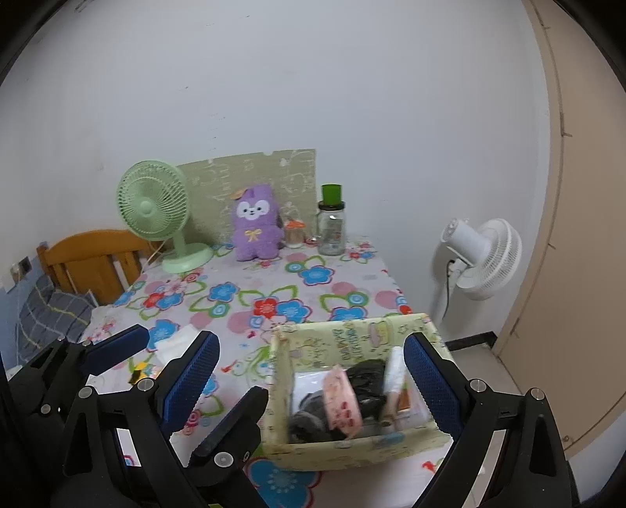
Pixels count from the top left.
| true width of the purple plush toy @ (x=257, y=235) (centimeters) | 12.3 |
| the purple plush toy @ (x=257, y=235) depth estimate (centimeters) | 62.4 |
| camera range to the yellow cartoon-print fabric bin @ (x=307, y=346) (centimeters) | 28.8 |
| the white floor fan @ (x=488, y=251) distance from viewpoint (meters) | 0.598 |
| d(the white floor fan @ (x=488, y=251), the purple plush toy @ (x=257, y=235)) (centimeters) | 68.8 |
